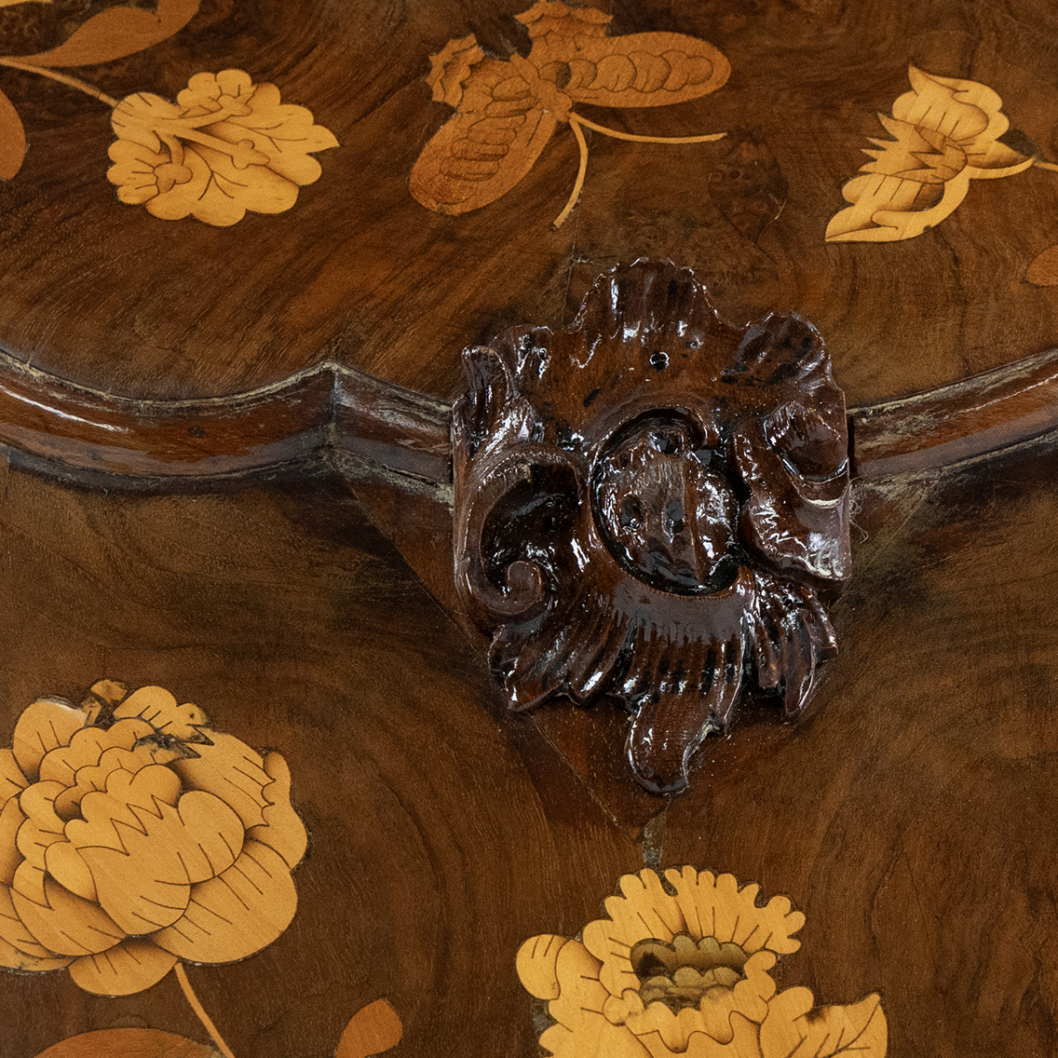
- need width of the carved wooden ornament seen at (653, 508)
Measure in cm.
- 7 centimeters
- How far does the camera sit from the light wood flower inlay seen at (128, 844)? Measure in cm.
- 41 centimeters
- Measure the straight-line distance from the light wood flower inlay seen at (128, 844) to the carved wooden ornament seen at (653, 508). Measure in cm.
- 12 centimeters
